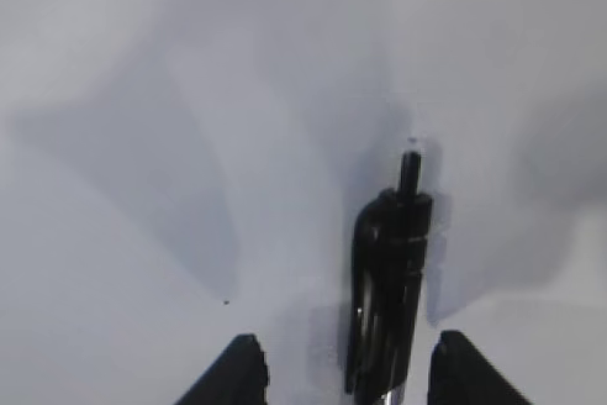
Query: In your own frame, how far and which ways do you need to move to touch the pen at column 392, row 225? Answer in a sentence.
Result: You'd move 0.4 in to the right, 0.9 in up and 0.5 in forward.
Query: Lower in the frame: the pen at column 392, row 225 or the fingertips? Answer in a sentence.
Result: In the frame, the fingertips appear lower than the pen at column 392, row 225.
